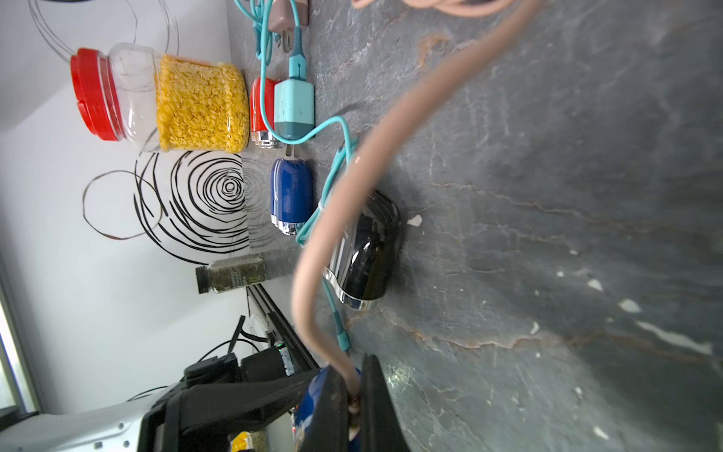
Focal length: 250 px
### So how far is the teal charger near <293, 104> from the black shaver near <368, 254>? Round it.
15 cm

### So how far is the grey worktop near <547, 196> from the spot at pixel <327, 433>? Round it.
10 cm

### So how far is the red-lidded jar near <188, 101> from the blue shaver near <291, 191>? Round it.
26 cm

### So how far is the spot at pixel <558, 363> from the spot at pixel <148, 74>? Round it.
51 cm

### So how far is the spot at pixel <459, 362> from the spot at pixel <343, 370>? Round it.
8 cm

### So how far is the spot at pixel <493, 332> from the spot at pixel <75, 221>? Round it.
66 cm

